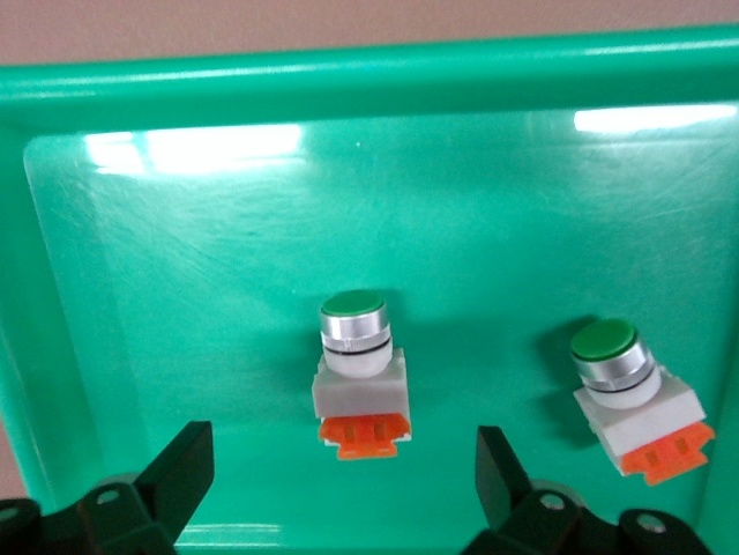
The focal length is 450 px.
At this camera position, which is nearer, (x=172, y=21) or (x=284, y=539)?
(x=172, y=21)

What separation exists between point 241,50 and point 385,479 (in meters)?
0.199

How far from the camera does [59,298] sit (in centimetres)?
19.6

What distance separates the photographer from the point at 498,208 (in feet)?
0.592

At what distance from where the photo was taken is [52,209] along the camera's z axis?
0.185 m

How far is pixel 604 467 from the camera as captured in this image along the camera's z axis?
216 mm

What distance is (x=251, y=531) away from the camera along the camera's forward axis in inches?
9.17

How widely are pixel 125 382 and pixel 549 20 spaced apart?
0.233 meters

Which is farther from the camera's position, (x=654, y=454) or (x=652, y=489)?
(x=652, y=489)

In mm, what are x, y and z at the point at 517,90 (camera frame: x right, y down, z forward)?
(51, -67, 156)

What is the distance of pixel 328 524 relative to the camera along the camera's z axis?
0.230 metres

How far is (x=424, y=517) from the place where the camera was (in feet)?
0.745

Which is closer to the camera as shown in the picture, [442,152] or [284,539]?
[442,152]

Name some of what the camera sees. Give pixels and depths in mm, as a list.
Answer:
- green tray (232, 290): 194 mm

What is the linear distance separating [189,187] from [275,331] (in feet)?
0.229

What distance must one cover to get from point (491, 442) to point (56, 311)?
18.9 cm

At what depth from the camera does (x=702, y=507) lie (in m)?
0.220

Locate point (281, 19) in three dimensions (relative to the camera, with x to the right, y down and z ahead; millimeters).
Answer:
(-33, -96, 161)
